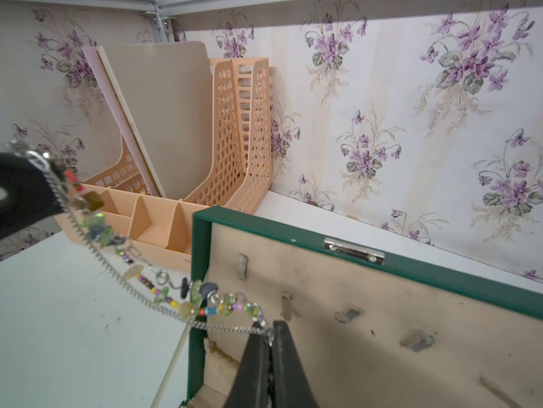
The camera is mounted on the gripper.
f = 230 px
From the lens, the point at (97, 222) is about 8.2 cm away.
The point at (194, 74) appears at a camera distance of 45.6 cm.
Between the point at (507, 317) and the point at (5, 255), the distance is 73.6 cm.
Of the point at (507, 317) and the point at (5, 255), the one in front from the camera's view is the point at (507, 317).
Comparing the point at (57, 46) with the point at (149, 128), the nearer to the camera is the point at (149, 128).
